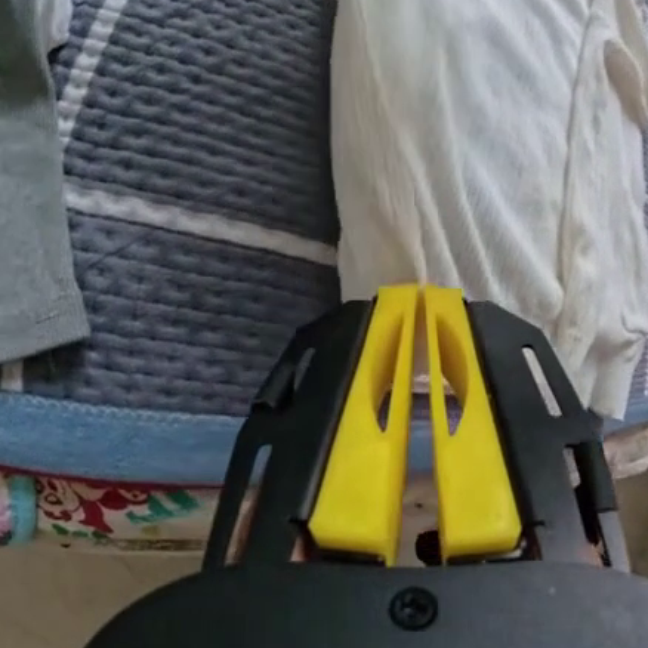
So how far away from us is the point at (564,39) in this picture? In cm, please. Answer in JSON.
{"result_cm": 25.7}
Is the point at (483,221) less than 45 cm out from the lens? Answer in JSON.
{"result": true}
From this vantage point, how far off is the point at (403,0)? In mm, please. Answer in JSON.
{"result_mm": 203}
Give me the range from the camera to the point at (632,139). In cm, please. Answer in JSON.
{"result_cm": 30.1}
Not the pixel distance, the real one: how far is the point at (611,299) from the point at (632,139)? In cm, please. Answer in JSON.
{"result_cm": 18.2}
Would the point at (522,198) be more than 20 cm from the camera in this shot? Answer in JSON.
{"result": true}
